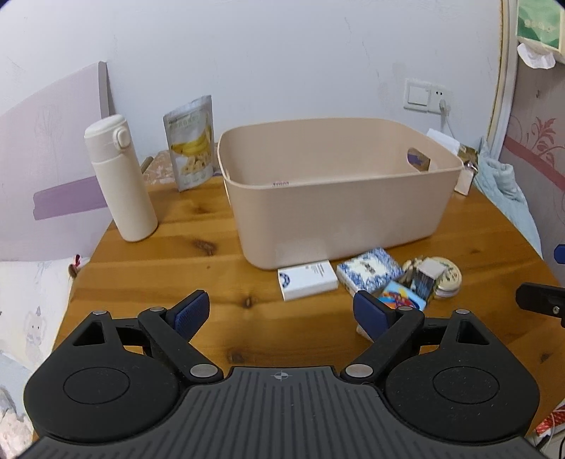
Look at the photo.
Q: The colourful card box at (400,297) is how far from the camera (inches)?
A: 9.4 in
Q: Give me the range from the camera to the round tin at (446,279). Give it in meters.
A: 0.252 m
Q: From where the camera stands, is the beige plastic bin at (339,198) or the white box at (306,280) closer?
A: the beige plastic bin
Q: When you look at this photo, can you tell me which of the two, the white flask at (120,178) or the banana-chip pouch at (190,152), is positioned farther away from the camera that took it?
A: the banana-chip pouch
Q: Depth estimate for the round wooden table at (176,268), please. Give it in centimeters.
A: 31.2 cm
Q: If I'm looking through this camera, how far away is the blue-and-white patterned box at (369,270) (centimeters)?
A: 27.1 cm
